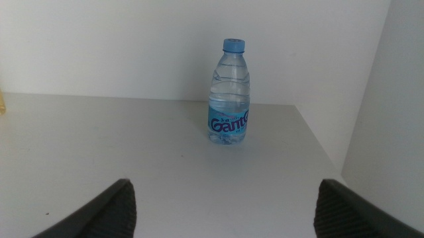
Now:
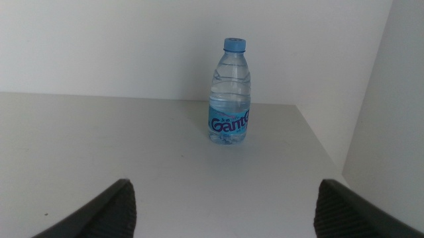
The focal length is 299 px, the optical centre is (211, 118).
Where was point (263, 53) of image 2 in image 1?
[262, 53]
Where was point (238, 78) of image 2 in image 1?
[238, 78]
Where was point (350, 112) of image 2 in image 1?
[349, 112]
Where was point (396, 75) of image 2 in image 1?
[395, 76]
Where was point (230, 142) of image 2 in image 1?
[230, 142]
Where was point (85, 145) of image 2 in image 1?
[86, 145]
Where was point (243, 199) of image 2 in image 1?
[242, 199]
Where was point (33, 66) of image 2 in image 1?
[33, 67]
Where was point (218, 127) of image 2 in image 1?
[218, 127]
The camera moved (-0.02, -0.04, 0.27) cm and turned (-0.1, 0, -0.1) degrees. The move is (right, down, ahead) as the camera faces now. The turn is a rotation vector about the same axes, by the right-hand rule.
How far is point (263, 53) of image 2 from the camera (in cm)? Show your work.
Same point in image 1: (262, 53)
Lens distortion: small
Without the rotation = (262, 53) rotated by (0.1, 0, 0.1) degrees = (262, 53)
Disparity in x = 262 - 263 = -1 px, too small to triangulate
Estimated depth ~ 62.6 cm
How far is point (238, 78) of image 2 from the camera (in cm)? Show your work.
Same point in image 1: (238, 78)
Lens distortion: small
Without the rotation = (238, 78) rotated by (0.1, 0, 0.1) degrees = (238, 78)
Disparity in x = 238 - 238 = 0 px, too small to triangulate
Estimated depth ~ 47.0 cm
